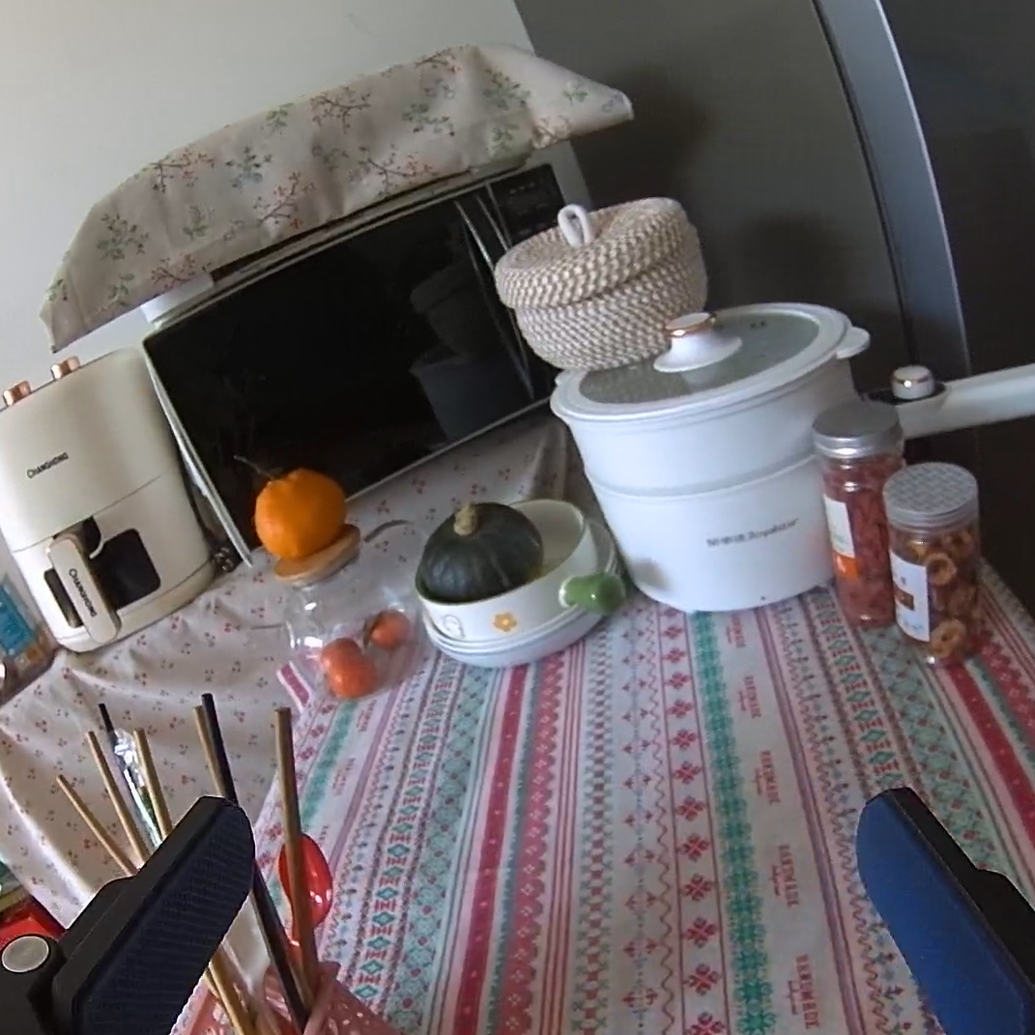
1. Suppose the microwave @ x=356, y=351 and a cup placed at the exact middle of the image trade positions. Which way does the microwave @ x=356, y=351 travel, right or left?
A: left B: right
B
2. Would the microwave @ x=356, y=351 get closer to the centre if the camera's view shifted left?
A: no B: yes
B
